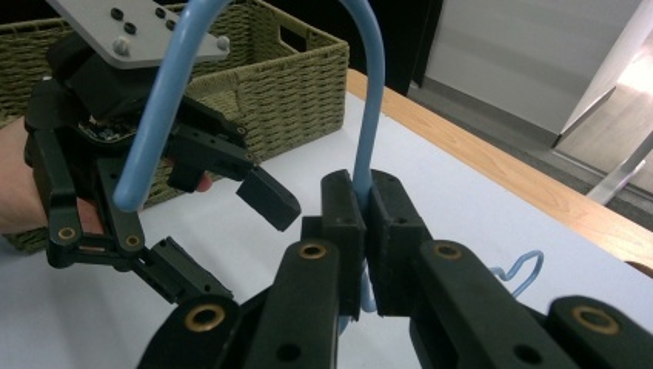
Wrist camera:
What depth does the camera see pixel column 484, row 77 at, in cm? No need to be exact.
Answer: Around 172 cm
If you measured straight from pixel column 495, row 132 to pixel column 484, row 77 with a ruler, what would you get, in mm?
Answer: Around 292 mm
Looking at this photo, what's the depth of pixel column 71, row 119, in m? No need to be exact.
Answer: Around 0.17 m
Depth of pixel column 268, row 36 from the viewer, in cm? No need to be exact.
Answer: Around 55 cm
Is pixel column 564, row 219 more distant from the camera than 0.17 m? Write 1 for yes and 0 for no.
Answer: 1
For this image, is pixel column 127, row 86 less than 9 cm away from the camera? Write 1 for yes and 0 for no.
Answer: 0
